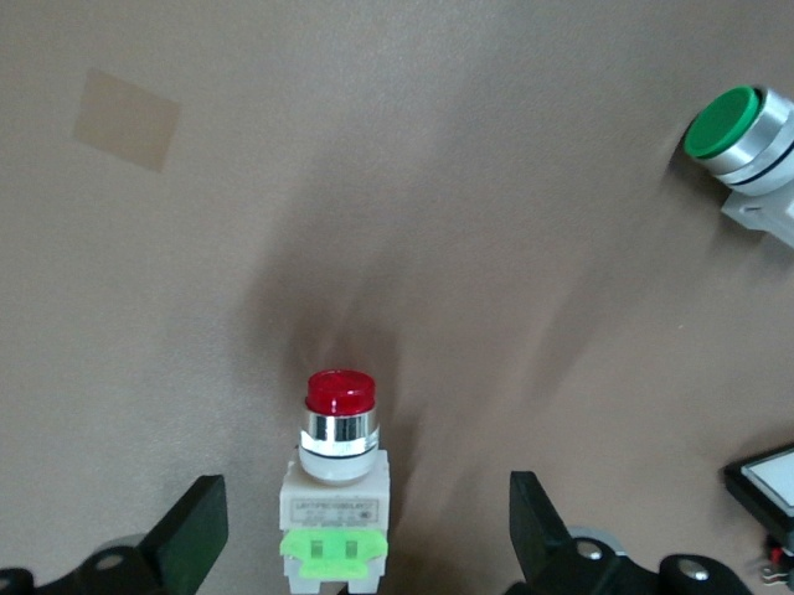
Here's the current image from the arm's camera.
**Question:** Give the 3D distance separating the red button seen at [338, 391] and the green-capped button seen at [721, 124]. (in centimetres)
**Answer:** 15.1 centimetres

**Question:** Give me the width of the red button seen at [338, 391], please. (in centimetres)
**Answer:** 2.2 centimetres

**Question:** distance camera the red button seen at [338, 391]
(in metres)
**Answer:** 0.159 metres

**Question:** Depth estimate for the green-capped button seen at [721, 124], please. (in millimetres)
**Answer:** 153 millimetres

